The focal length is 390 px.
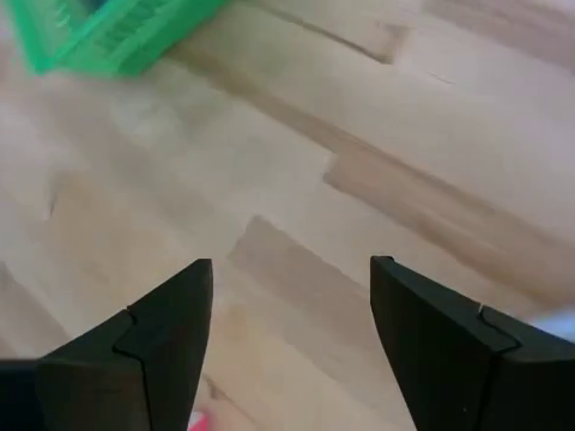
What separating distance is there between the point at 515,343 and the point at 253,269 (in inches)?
5.84

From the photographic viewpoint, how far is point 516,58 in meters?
0.161

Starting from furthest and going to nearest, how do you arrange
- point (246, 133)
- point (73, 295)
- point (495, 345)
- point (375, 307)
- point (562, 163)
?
point (73, 295), point (246, 133), point (562, 163), point (375, 307), point (495, 345)

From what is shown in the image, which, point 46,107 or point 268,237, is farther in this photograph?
point 46,107

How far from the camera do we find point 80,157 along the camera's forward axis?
24.0 centimetres

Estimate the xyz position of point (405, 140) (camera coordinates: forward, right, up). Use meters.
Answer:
(0.176, 0.052, 0.033)

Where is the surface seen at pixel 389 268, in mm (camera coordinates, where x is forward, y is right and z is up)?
(97, 25, -13)

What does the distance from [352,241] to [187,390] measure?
117mm

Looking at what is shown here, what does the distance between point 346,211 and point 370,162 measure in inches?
0.98

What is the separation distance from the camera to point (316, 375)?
0.626 feet

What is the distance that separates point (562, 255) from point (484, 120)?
6.1cm

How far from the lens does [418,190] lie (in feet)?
0.572

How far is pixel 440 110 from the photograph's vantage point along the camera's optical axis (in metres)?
0.171

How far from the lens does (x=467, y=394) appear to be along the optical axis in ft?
0.221

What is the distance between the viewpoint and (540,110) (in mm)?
159

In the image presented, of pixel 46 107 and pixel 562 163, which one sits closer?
pixel 562 163

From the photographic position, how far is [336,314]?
18.7 centimetres

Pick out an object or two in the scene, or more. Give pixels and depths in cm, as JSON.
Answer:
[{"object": "tray", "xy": [127, 34], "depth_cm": 17.0}]
